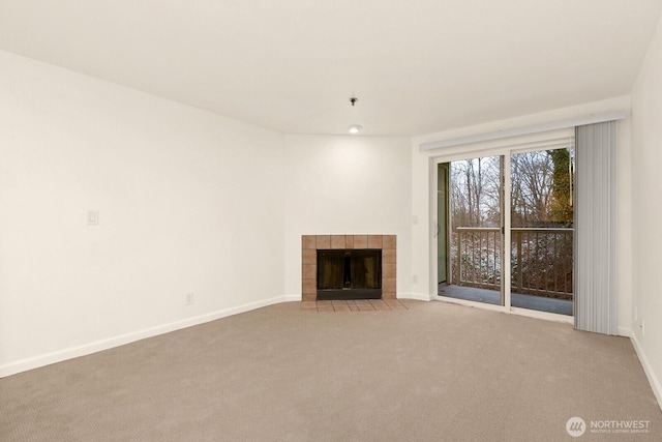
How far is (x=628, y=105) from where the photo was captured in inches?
129

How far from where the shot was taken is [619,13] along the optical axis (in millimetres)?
2014

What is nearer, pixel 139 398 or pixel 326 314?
pixel 139 398

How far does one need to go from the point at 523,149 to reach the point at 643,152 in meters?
1.51

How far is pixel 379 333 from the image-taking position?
3371 mm

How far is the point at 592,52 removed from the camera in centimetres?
247

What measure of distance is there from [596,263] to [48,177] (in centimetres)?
475

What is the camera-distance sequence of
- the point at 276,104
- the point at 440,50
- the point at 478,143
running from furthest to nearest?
the point at 478,143, the point at 276,104, the point at 440,50

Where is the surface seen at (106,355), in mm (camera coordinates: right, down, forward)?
(-1787, 1068, 2836)

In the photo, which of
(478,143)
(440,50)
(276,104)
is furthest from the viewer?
(478,143)

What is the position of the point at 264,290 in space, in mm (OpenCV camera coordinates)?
(-840, 872, 4492)

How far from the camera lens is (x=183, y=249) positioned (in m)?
3.61

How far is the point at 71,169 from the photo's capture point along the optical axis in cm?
280

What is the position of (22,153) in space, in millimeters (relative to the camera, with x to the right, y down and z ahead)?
(-2208, -481, 2553)

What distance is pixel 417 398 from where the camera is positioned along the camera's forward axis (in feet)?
7.01

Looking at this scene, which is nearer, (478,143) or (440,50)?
(440,50)

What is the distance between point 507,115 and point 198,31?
323 centimetres

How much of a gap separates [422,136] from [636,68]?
93.7 inches

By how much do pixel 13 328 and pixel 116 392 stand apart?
99 centimetres

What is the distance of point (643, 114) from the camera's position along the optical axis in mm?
2611

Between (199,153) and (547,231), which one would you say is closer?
(199,153)

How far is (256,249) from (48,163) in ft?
7.33

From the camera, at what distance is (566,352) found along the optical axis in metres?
2.88
